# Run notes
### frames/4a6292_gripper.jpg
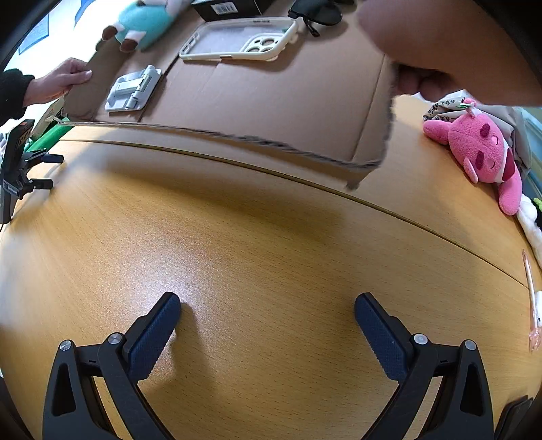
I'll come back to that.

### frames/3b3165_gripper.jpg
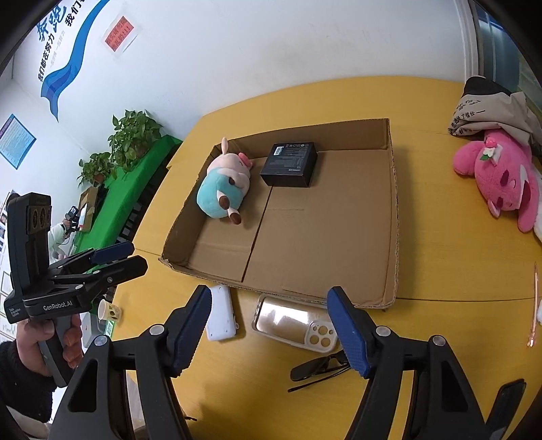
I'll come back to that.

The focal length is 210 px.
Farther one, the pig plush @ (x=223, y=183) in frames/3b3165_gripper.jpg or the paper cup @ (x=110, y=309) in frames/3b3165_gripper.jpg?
The paper cup.
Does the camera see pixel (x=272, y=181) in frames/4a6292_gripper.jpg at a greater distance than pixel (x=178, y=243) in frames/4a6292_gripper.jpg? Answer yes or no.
Yes.
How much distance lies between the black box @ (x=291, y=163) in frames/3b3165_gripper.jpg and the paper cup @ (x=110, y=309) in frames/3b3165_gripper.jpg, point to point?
About 66.3 centimeters.
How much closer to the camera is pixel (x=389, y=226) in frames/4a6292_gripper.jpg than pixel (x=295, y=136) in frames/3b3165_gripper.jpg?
28.6 centimeters.
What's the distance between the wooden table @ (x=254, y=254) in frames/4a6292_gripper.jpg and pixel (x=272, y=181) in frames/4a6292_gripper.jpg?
About 6.8 centimeters.
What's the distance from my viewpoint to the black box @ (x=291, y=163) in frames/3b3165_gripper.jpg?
About 40.3 centimeters.
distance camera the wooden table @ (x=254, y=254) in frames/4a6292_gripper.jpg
About 12.3 centimeters.
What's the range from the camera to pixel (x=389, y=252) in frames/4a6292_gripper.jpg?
About 12.3 centimeters.
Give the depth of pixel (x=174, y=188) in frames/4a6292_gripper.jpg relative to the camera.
About 16.0 centimeters.
